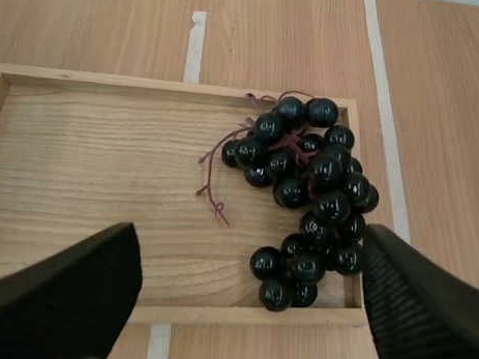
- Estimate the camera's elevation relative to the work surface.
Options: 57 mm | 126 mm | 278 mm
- 278 mm
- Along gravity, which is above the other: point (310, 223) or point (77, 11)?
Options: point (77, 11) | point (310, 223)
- point (310, 223)
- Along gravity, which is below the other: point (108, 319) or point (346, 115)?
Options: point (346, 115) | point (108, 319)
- point (346, 115)
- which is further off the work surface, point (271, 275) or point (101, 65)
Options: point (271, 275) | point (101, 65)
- point (271, 275)
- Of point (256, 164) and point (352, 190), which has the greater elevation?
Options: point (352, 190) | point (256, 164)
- point (352, 190)
